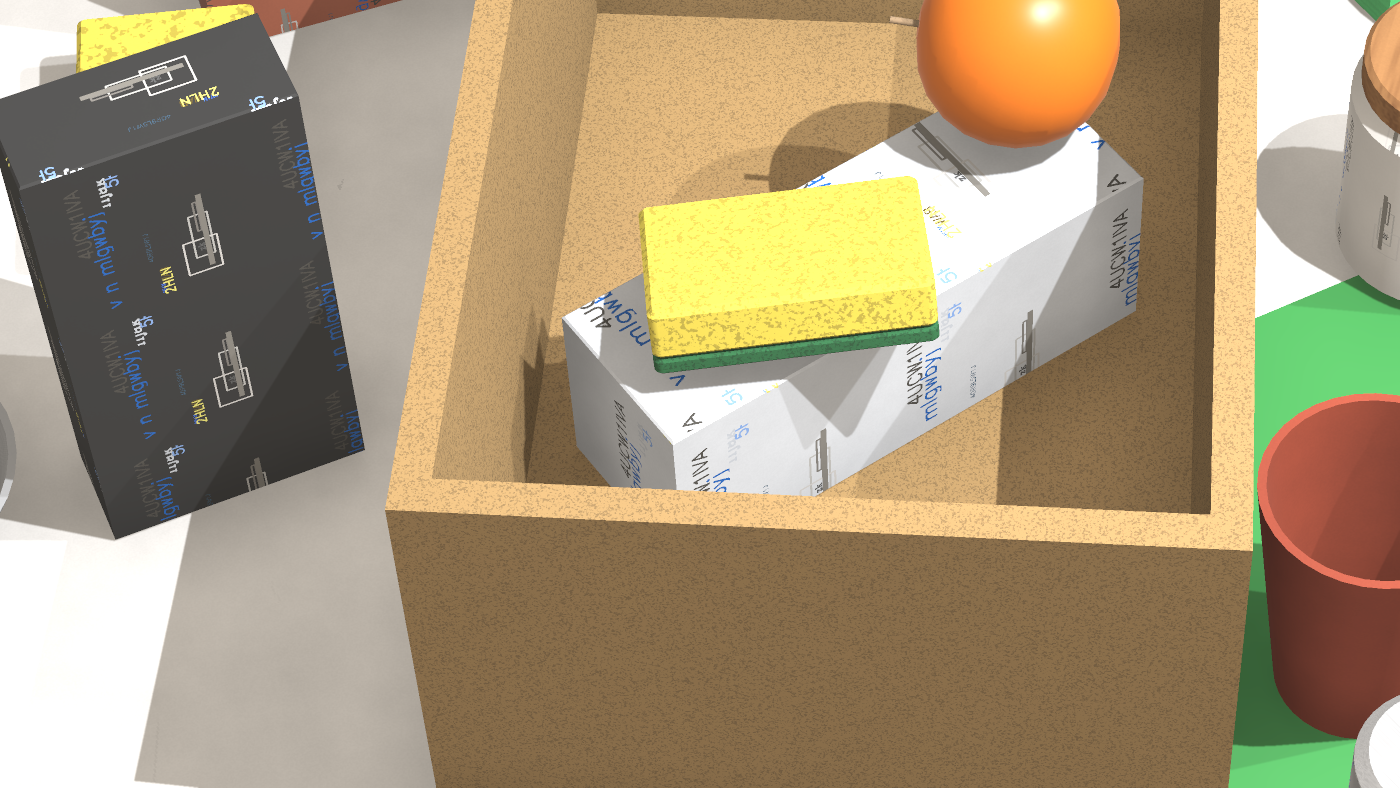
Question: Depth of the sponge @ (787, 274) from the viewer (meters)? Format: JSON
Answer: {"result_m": 1.32}

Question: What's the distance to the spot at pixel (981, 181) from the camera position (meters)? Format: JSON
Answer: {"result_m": 1.39}

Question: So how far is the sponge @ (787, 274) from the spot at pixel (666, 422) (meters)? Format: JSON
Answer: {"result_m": 0.06}

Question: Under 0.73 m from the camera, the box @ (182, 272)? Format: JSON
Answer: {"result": false}

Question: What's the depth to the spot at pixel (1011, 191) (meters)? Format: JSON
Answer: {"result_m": 1.39}

